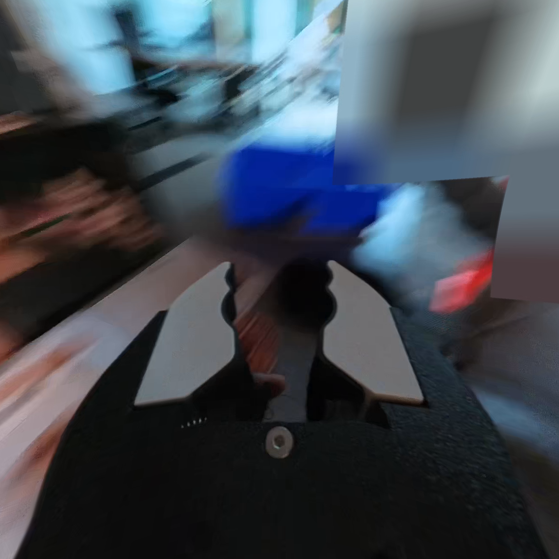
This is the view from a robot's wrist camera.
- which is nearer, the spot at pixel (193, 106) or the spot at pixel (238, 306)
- the spot at pixel (238, 306)
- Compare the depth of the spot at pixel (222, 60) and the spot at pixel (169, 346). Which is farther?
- the spot at pixel (222, 60)
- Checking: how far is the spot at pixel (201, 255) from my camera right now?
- 385 millimetres
